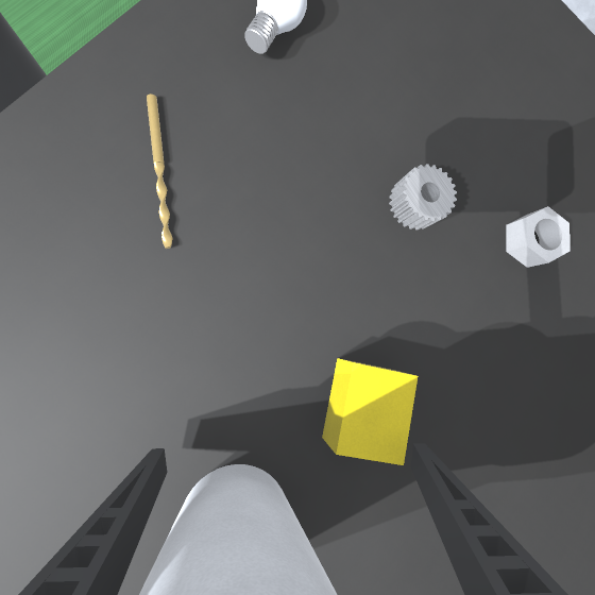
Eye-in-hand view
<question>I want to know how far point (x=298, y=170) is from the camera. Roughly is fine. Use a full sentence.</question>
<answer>Point (x=298, y=170) sits 0.17m from the camera.</answer>
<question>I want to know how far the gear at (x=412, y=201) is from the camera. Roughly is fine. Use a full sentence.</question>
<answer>The gear at (x=412, y=201) sits 0.16m from the camera.</answer>
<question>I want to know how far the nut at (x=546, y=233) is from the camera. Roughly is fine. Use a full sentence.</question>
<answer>The nut at (x=546, y=233) sits 0.19m from the camera.</answer>
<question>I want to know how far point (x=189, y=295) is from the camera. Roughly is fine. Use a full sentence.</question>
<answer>Point (x=189, y=295) sits 0.16m from the camera.</answer>
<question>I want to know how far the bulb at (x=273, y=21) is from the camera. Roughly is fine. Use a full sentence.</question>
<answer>The bulb at (x=273, y=21) sits 0.16m from the camera.</answer>
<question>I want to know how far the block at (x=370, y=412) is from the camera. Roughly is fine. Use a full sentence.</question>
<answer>The block at (x=370, y=412) sits 0.14m from the camera.</answer>
